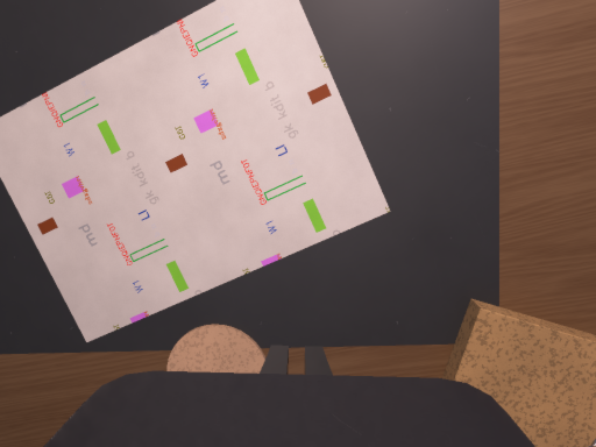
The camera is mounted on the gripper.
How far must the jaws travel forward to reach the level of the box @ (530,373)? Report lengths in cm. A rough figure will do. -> 16 cm
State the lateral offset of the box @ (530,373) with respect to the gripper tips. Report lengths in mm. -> 180 mm to the right
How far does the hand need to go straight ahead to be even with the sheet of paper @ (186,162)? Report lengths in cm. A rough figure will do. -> 20 cm
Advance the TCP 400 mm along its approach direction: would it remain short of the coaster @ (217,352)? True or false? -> false
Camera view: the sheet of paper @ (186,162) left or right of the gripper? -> left
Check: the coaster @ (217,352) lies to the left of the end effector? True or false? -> true
